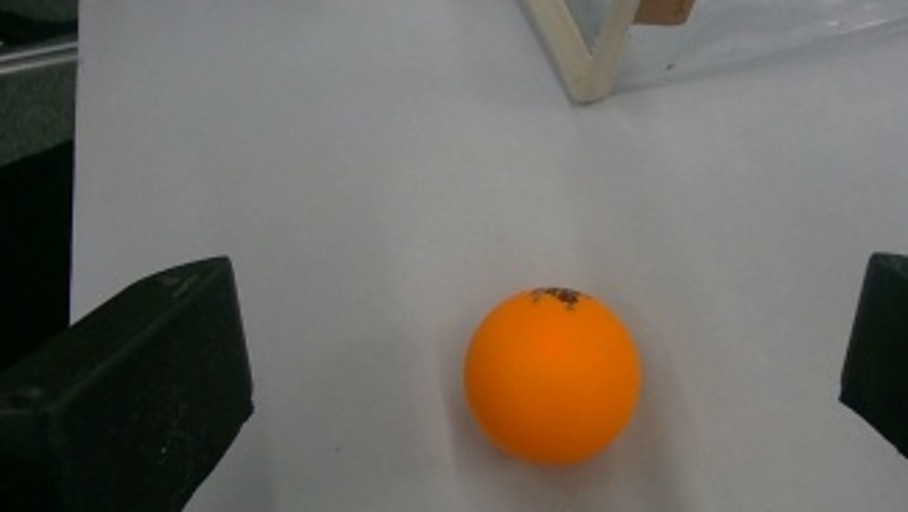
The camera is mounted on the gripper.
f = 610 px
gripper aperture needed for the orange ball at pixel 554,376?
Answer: 3.9 centimetres
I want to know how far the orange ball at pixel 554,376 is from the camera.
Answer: 12.7 centimetres
